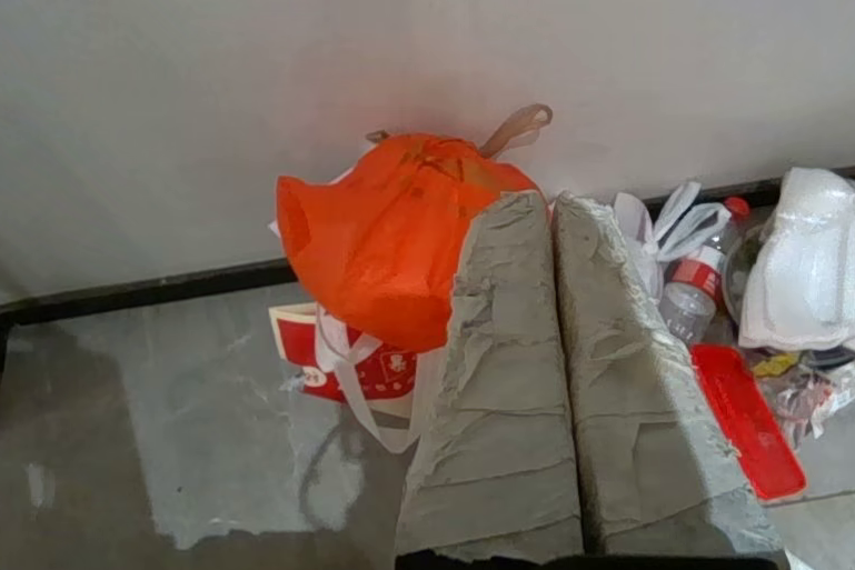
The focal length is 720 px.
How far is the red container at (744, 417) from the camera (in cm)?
71.2
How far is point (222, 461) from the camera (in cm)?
81.1
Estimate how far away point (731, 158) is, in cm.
83.1
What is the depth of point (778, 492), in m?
0.723
